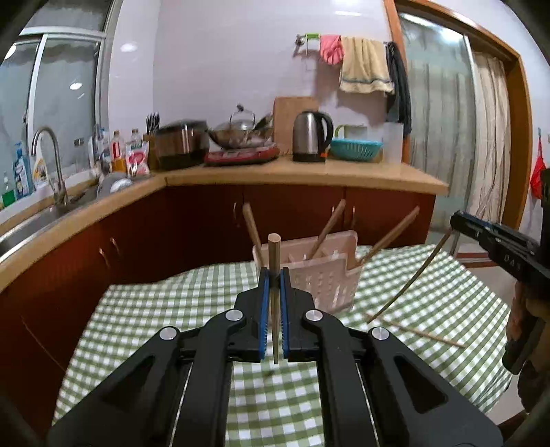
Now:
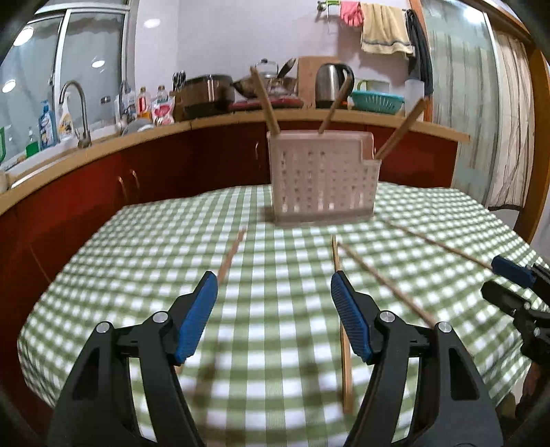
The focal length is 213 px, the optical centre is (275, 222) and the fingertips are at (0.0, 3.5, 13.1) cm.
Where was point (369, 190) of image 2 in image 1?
[350, 290]
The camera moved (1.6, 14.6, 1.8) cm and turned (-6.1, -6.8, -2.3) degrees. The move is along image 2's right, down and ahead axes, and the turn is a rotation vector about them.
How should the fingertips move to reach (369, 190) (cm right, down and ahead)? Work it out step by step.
Same point in image 1: (350, 290)
Lens distortion: too large to triangulate
Depth ≈ 32.9 cm
Right of the camera ≈ 15.8 cm
Down from the camera ≈ -5.3 cm
From the fingertips = (right, down, depth) − fingertips = (15.8, -5.3, 32.9) − (0.0, 3.5, 13.1) = (15.8, -8.8, 19.8) cm
Would the fingertips close on that exact spot? no
